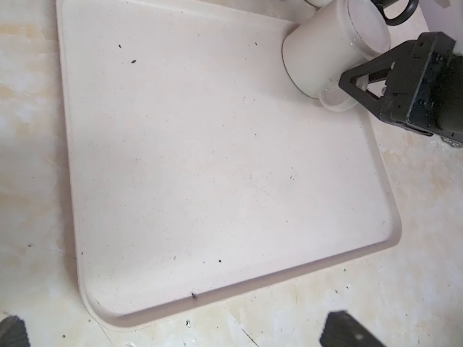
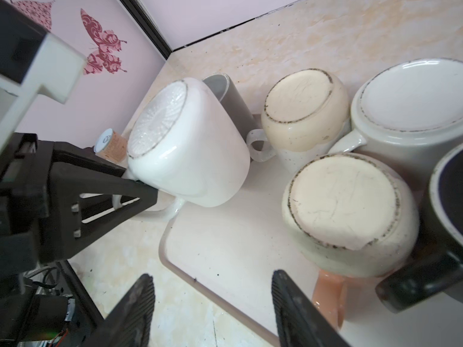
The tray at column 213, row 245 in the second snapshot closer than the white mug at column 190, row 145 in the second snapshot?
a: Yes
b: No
b
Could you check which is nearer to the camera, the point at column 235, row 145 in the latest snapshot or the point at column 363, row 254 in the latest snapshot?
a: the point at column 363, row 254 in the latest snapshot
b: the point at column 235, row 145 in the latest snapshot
a
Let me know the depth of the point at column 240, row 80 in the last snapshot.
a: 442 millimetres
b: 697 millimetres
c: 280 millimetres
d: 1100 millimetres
a
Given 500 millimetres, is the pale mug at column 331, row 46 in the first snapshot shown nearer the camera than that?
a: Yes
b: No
a
